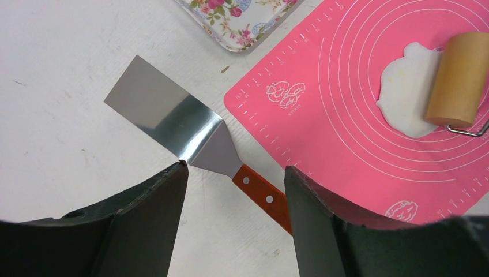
In a Ken Burns effect going from the orange handle to the wooden roller, does the view drift right or left?
Answer:
Right
The dough sits toward which compass direction, west or east, if this photo was taken with the camera level and looking south?
Answer:
West
Would a small move of the gripper to the camera's left take it farther from the wooden roller?
Answer:
Yes
When listing objects in order starting from the image's left edge, does the dough come after or before the gripper?
Answer:
After
